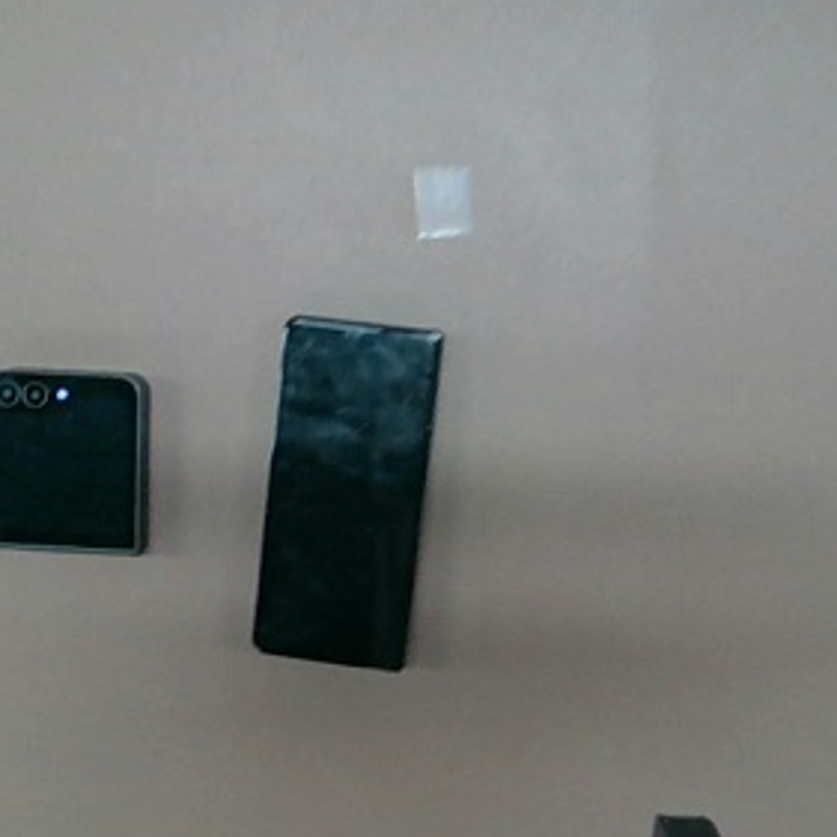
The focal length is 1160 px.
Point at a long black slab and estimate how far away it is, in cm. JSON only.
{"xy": [352, 492], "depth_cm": 52.5}
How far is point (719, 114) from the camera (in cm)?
50.5
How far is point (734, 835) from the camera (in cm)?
54.0
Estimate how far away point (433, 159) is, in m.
0.515
